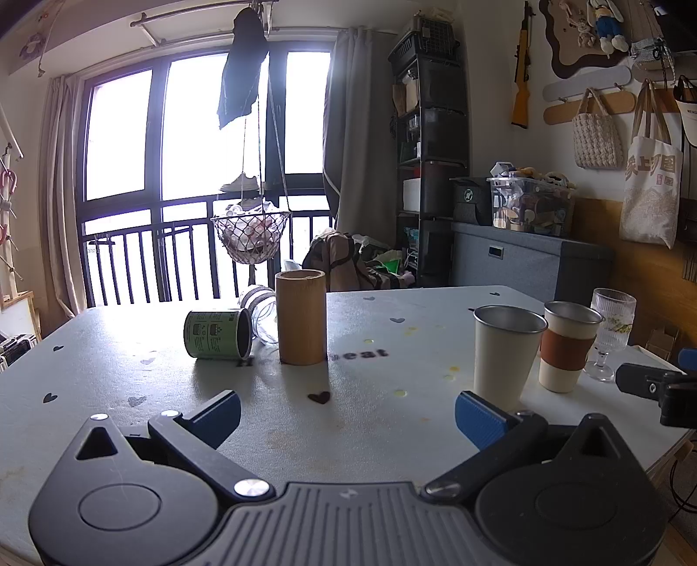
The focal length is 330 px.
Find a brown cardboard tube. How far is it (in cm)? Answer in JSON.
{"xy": [301, 291], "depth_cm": 40.9}
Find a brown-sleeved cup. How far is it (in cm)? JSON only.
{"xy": [570, 335], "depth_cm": 31.5}
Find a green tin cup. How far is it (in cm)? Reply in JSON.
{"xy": [221, 335], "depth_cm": 40.9}
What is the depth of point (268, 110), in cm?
183.6
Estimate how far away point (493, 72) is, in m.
1.266
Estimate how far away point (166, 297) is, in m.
2.073
